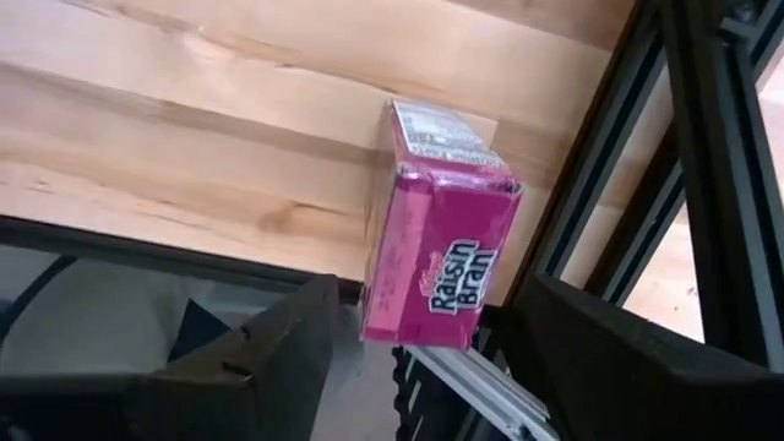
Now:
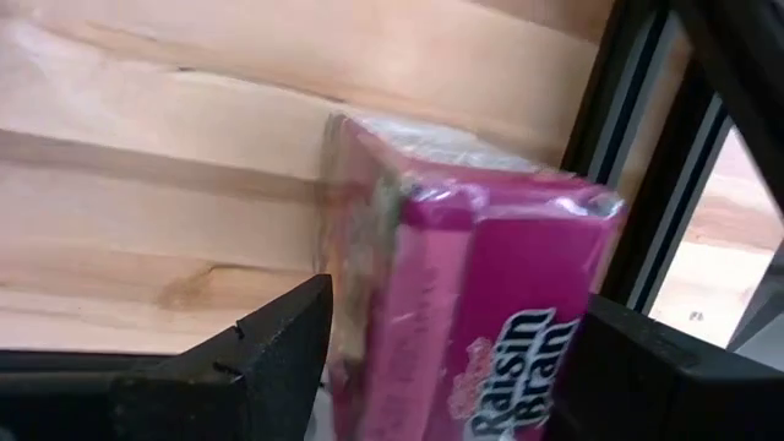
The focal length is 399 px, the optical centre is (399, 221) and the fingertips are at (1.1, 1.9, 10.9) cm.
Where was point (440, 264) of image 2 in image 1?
[414, 209]
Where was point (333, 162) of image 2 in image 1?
[385, 138]
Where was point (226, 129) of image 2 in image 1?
[311, 108]
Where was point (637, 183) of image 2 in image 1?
[642, 168]
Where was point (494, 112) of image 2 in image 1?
[515, 104]
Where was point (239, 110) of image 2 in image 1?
[320, 95]
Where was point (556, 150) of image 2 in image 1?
[569, 135]
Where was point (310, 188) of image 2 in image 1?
[367, 154]
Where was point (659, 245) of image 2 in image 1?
[650, 225]
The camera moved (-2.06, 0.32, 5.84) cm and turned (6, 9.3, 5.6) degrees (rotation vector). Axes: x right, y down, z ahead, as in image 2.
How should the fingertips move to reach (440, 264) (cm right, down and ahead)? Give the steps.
Match in image 1: (414, 209)
Lens distortion: small
Corrected for the turn = (414, 209) rotated by (-6, -9.3, -5.6) degrees = (350, 253)
Shift in x = 350 - 440 = -90 px
Pixels from centre = 350 - 399 = -49 px
Depth = (focal length · move right - pixels from centre · move ahead) / shift = (399 · (-2.06) - (-49) · 5.84) / (-90) = (-821.94 - (-286.16)) / (-90) = -535.78 / (-90) = 6.0 cm
Right of the camera = (x - centre x) · depth / focal length = (440 - 399) · 6.0 / 399 = 0.6 cm
Down from the camera = (y - centre y) · depth / focal length = (264 - 221) · 6.0 / 399 = 0.6 cm
Offset = (right, down, depth) - fingertips = (0.6, 0.6, 6.0) - (1.1, 1.9, 10.9) = (-0.5, -1.3, -4.9) cm
Is that point where the fingertips would close? no
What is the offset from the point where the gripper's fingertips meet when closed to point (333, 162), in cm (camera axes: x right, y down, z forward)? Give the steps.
Match in image 1: (385, 138)
Lens distortion: small
Corrected for the turn = (385, 138) rotated by (-6, -9.3, -5.6) degrees = (314, 185)
Shift in y = 185 - 162 = 23 px
Pixels from centre = 185 - 221 = -36 px
Depth = (focal length · move down - pixels from centre · move ahead) / shift = (399 · 0.32 - (-36) · 5.84) / 23 = (127.68 - (-210.24)) / 23 = 337.92 / 23 = 14.7 cm
Right of the camera = (x - centre x) · depth / focal length = (333 - 399) · 14.7 / 399 = -2.4 cm
Down from the camera = (y - centre y) · depth / focal length = (162 - 221) · 14.7 / 399 = -2.2 cm
Offset = (right, down, depth) - fingertips = (-2.4, -2.2, 14.7) - (1.1, 1.9, 10.9) = (-3.5, -4.1, 3.8) cm
Is that point where the fingertips would close? no
